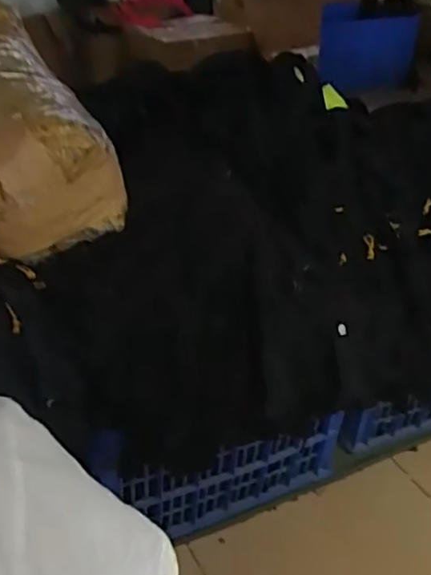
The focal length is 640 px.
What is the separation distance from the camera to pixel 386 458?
1717mm

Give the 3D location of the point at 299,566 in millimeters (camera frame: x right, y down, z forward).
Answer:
(190, 633, 1447)

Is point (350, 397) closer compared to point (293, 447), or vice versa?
point (350, 397)

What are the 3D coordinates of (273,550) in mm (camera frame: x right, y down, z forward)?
(134, 606, 1469)

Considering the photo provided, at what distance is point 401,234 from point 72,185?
26.30 inches

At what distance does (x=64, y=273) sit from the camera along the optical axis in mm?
966

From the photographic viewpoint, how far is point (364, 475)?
65.68 inches

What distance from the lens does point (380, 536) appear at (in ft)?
5.038

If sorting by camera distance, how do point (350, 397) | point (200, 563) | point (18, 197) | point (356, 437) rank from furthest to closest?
point (356, 437), point (200, 563), point (350, 397), point (18, 197)

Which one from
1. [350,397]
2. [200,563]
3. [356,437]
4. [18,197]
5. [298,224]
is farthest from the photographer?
[356,437]

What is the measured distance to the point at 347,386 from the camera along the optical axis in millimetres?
1097

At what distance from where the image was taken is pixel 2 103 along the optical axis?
3.116ft

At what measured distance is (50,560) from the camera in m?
0.267

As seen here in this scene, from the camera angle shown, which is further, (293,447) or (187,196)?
(293,447)

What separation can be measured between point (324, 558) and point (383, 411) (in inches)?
16.02

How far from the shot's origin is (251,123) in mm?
1292

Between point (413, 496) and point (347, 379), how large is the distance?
0.697 m

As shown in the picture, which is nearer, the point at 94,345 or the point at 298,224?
the point at 94,345

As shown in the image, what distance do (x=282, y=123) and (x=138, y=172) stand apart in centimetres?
31.0

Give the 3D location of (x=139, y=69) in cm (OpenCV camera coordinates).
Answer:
(-17.0, -48.7, 144.2)

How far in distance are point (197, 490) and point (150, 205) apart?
2.099ft

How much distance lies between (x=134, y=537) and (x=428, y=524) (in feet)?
4.637

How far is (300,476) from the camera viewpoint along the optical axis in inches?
62.46
